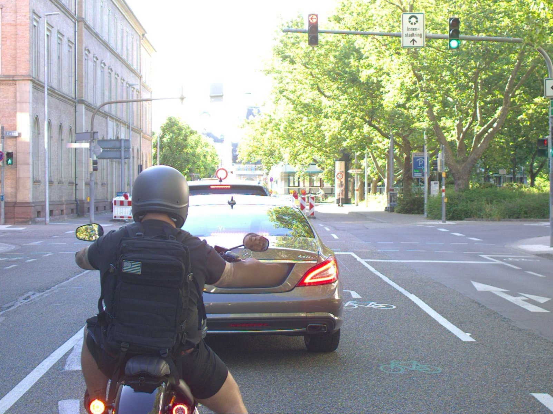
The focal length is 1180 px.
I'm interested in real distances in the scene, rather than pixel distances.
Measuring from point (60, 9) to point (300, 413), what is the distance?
1865 inches

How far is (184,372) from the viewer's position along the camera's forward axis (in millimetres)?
5005

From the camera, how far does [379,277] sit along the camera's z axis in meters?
20.2

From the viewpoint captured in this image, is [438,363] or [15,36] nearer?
[438,363]

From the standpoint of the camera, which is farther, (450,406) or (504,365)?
(504,365)

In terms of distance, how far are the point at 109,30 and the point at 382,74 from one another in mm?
16713

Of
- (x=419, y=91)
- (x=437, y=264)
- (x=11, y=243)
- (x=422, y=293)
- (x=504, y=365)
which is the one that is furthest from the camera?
(x=419, y=91)

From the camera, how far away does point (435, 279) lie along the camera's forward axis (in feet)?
65.9

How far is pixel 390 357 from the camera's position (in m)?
10.6

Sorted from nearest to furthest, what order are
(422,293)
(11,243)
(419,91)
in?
(422,293) < (11,243) < (419,91)

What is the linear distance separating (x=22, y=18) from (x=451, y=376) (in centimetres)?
4123

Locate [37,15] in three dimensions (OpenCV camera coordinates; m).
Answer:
(-9.74, -7.75, 48.07)

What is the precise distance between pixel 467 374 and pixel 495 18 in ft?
135

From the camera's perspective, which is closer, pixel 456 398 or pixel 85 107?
pixel 456 398

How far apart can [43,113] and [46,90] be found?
1.33 m

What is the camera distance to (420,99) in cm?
5615

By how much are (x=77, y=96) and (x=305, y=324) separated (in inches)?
1926

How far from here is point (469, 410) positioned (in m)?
8.22

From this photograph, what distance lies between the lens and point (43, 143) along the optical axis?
48644 mm

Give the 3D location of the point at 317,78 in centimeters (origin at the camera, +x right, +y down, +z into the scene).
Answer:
(268, -831, 7692)

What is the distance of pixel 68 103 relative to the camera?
181 ft

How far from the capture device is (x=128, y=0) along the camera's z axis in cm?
7505

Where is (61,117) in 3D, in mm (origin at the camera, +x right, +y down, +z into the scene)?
(-9683, -4013, 53263)
